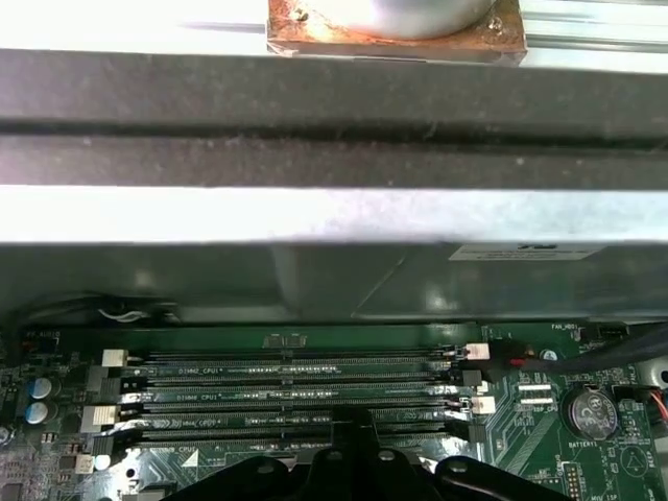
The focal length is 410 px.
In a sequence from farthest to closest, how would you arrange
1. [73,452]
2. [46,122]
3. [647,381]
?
[647,381] → [73,452] → [46,122]

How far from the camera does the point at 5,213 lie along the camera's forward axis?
0.115ft

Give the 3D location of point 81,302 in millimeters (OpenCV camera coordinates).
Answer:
(-84, 15, 135)

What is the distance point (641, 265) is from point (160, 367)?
168mm

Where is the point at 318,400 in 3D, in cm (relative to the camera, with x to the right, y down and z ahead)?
(-0.7, 6.0, 17.1)

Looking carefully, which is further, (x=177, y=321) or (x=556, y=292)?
(x=177, y=321)

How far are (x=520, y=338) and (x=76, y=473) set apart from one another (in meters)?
0.192

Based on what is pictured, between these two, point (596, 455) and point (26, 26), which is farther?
point (26, 26)

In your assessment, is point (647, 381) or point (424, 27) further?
point (424, 27)

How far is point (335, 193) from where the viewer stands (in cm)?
3.8

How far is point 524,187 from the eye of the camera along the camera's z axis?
0.129 feet

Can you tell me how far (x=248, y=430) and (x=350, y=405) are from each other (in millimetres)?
42

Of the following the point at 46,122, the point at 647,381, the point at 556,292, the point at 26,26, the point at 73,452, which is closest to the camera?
the point at 46,122

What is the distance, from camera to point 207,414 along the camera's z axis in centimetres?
16.7

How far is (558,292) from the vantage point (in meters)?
0.134

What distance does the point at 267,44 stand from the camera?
23.8 cm

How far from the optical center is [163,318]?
0.566 feet

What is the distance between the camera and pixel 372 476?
95 millimetres

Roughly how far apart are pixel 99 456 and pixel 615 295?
195mm

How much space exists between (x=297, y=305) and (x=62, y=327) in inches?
4.21

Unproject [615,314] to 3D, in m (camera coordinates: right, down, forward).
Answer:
(0.124, 0.026, 0.181)

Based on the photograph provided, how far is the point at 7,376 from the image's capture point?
0.543 ft

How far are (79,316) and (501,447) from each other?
182 mm
